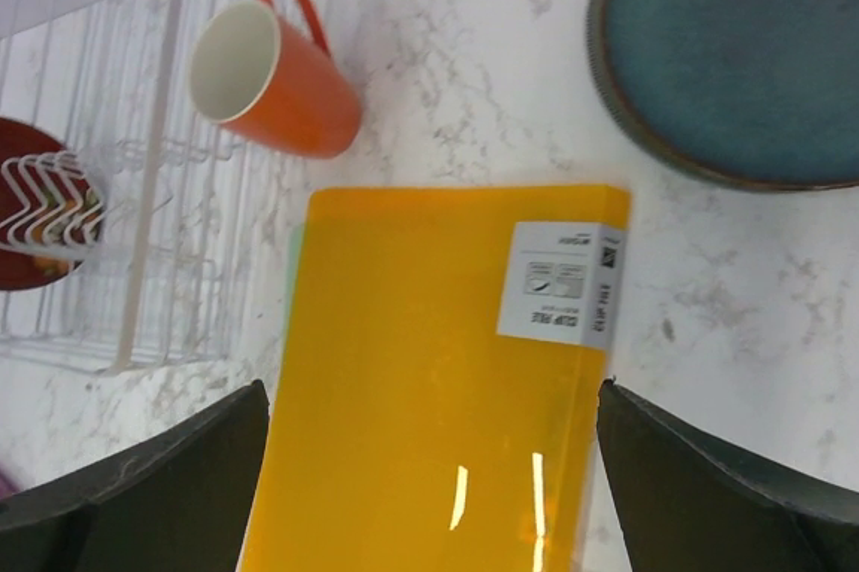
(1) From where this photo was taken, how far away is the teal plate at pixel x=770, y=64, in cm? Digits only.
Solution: 29.7
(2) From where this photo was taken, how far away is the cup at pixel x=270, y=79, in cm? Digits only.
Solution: 35.0
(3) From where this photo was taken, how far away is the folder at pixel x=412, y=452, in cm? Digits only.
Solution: 37.6
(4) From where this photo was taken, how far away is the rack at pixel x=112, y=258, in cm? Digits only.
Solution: 57.2
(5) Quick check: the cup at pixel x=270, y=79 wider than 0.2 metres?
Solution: no
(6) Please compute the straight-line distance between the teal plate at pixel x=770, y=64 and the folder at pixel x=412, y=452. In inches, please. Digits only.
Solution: 11.7
